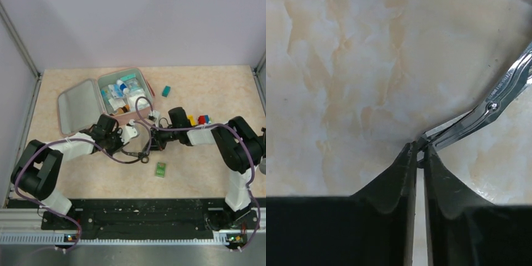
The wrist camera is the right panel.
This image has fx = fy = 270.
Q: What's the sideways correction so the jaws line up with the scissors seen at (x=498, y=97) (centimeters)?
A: 4.1 centimeters to the right.
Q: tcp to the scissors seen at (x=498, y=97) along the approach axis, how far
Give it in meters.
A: 0.016 meters.
